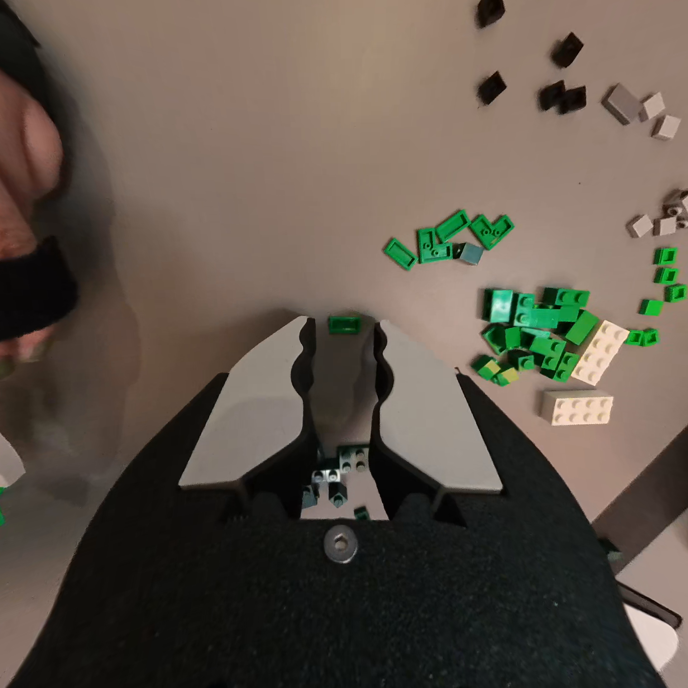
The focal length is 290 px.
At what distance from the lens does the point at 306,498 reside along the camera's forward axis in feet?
0.536

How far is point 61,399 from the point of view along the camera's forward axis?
0.498 feet

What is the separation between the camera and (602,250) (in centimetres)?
14.6

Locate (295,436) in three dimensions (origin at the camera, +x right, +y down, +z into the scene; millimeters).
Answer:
(-12, 23, 72)

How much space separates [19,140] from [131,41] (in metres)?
0.063

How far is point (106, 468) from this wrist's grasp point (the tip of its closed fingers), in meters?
0.157

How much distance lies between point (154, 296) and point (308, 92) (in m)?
0.116

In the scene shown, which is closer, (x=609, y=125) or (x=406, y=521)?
(x=406, y=521)

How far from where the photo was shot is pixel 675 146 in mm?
136

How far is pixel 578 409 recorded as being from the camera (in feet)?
0.507

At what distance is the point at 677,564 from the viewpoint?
7.88 inches

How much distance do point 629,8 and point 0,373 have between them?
0.923ft

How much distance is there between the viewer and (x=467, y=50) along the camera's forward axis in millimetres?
123

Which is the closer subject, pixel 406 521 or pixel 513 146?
pixel 406 521

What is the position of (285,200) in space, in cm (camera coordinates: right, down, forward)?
(-2.7, -6.7, 13.4)

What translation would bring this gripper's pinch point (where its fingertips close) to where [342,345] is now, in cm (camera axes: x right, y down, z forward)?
(-0.1, 1.0, 0.9)

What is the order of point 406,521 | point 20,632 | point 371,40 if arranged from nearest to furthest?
point 406,521 → point 371,40 → point 20,632

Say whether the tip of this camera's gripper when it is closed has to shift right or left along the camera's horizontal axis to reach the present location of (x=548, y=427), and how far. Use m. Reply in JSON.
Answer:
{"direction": "right", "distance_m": 0.120}

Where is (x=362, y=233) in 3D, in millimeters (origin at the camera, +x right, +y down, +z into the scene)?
(9, -53, 139)

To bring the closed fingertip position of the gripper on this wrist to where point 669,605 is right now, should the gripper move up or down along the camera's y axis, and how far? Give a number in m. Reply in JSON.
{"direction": "down", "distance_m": 0.199}

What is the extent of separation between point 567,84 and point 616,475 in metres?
0.216

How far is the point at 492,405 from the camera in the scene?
8.2 cm

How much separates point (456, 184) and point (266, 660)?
6.49 inches

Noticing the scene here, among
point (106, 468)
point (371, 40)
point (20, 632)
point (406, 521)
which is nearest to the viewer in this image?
point (406, 521)

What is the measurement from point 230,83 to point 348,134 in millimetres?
53

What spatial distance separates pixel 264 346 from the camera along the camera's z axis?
4.15 inches
